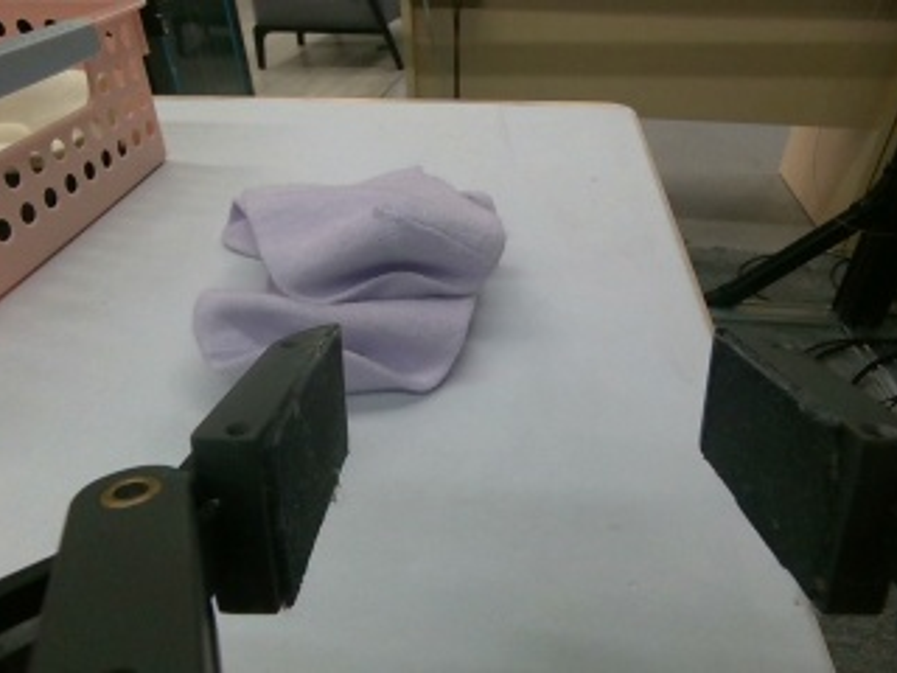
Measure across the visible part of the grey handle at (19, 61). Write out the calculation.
Actual span: about 1.7 cm
Edges: (13, 39), (27, 84)
Span in pixels = sqrt((27 - 13)^2 + (84 - 39)^2) = 47 px
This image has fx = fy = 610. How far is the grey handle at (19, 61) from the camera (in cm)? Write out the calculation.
Depth = focal length * actual span / span in pixels = 610 * 1.7 / 47 = 22.1 cm
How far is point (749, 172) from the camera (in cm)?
205.2
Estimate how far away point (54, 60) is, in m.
0.237
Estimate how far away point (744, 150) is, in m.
2.223
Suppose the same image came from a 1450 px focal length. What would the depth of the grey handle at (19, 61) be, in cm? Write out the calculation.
Depth = focal length * actual span / span in pixels = 1450 * 1.7 / 47 = 52.4 cm
